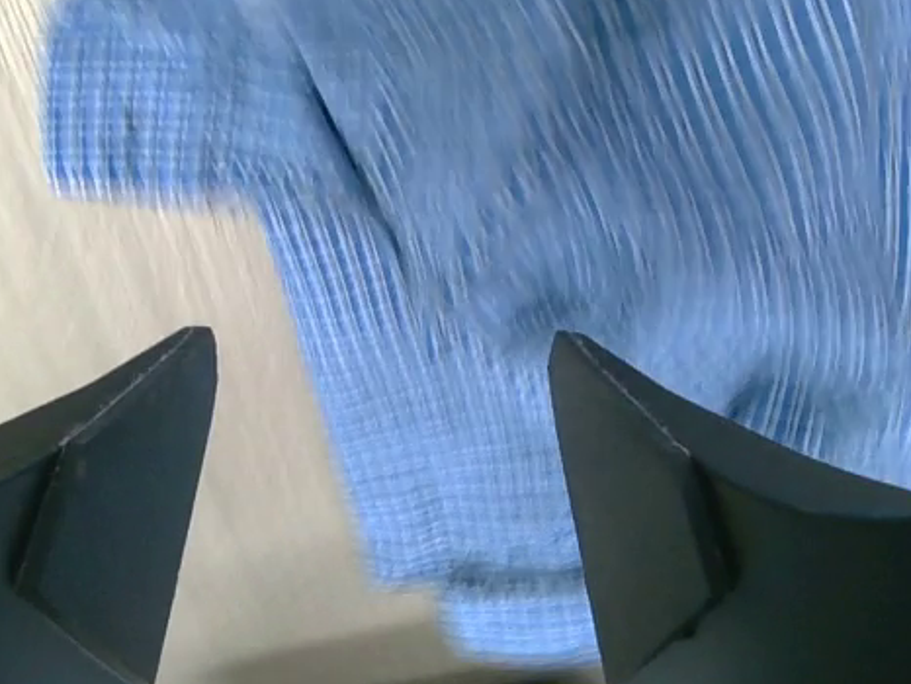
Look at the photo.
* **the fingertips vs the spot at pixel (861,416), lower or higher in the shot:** higher
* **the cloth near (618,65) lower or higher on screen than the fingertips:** higher
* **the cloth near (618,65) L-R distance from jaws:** 7.3cm to the right
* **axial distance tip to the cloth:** 11.8cm
